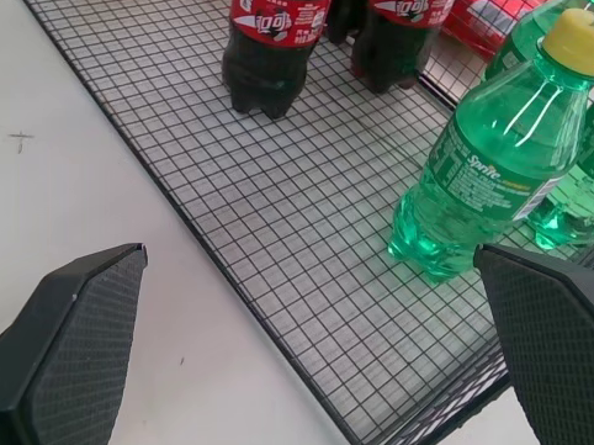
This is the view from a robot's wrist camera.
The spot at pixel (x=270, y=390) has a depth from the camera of 24.5 centimeters.
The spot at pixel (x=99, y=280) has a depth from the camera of 7.5 centimeters.
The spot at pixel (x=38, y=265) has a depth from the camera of 24.9 centimeters.
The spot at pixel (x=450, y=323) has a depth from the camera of 29.8 centimeters.
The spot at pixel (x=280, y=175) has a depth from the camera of 33.3 centimeters.
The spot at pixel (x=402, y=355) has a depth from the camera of 27.7 centimeters.
